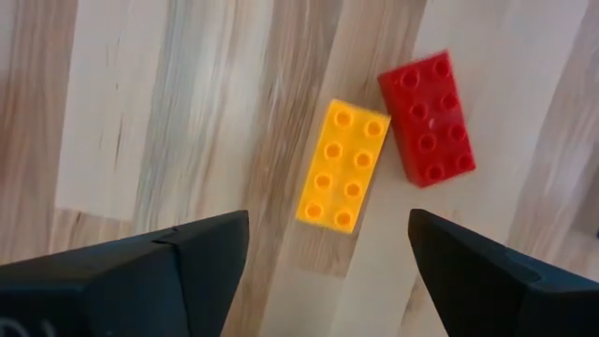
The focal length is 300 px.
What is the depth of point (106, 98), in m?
0.160
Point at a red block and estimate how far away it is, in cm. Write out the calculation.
Location: (418, 89)
Edges: (412, 63), (445, 179)
Apparent size = sqrt((445 - 412)**2 + (179 - 63)**2) = 121 px
Real size ~ 6.1 cm
Distance from the camera = focal length * real size / apparent size = 300 * 6.1 / 121 = 15.1 cm
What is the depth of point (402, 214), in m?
0.179
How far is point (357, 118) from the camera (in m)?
0.150
